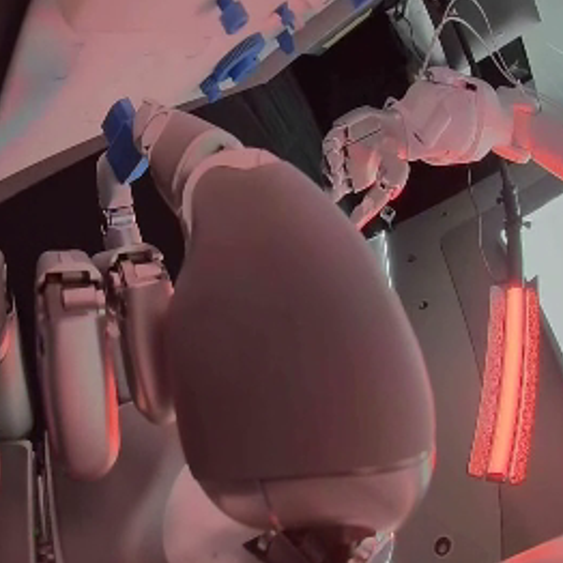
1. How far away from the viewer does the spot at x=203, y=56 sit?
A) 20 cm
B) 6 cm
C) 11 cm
A) 20 cm
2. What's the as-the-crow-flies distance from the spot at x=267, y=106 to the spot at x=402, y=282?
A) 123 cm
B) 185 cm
B) 185 cm
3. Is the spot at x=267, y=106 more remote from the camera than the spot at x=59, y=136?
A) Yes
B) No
A) Yes
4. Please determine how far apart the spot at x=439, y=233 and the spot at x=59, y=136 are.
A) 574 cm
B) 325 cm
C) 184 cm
B) 325 cm
